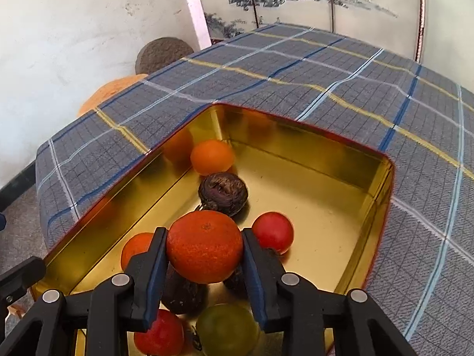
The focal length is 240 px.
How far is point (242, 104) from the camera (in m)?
0.29
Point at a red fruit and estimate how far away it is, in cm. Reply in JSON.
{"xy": [273, 231], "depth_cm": 14.6}
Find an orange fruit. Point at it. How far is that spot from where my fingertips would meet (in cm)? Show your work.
Where the fingertips would meet: at (204, 239), depth ≈ 12.9 cm
Orange fruit: at (203, 241), depth ≈ 9.9 cm
Forward = object depth − fingertip depth = 9.9 − 12.9 = -3.0 cm
Right of the fingertips ≈ -0.1 cm
Down from the fingertips ≈ -0.7 cm
Straight-line distance = √(forward² + right² + down²) = √((-3.0)² + (-0.1)² + (-0.7)²) = 3.1 cm
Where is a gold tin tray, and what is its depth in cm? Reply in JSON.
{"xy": [327, 182], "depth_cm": 18.8}
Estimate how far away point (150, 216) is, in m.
0.21
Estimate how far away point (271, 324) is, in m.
0.06
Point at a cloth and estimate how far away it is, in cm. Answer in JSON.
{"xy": [348, 88], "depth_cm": 27.9}
